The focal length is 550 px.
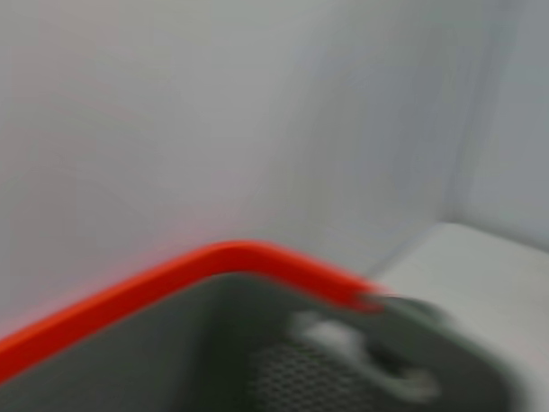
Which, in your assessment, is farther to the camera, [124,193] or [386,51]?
[386,51]

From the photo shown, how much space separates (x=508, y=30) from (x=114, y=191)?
0.62 metres

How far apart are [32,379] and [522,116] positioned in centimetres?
69.9

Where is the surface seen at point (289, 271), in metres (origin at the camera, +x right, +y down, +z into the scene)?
(0.011, 0.049, 0.408)

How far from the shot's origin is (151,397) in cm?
42.2

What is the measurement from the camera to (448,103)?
72.9 centimetres

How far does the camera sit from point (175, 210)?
0.40 m

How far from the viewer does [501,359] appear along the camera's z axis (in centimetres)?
31.8

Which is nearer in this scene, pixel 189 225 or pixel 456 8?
pixel 189 225

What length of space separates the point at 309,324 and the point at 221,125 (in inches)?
6.48

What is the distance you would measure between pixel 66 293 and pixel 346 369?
0.665 ft

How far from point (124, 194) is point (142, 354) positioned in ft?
0.40

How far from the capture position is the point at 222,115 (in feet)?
1.33

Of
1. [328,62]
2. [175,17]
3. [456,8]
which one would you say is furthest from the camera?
[456,8]

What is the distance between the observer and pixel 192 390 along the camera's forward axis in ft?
1.49

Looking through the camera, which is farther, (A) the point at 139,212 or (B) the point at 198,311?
(B) the point at 198,311

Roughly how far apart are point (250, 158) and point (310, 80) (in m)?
0.09

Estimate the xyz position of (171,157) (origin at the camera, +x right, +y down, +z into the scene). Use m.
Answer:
(-0.072, -0.034, 0.381)

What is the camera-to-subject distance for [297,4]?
427 mm

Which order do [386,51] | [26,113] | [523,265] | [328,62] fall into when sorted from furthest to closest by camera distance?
[523,265] → [386,51] → [328,62] → [26,113]

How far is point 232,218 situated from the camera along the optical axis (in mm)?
457

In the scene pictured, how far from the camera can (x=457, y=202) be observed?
34.39 inches

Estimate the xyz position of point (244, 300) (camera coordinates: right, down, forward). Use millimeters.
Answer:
(-24, 75, 432)
